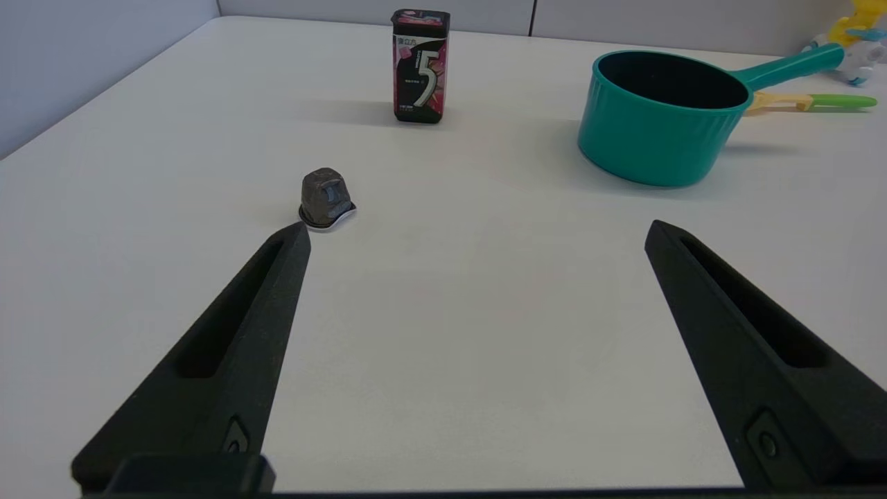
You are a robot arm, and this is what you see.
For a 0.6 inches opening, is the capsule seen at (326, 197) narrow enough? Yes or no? No.
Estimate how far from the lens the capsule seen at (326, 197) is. 0.27 metres.
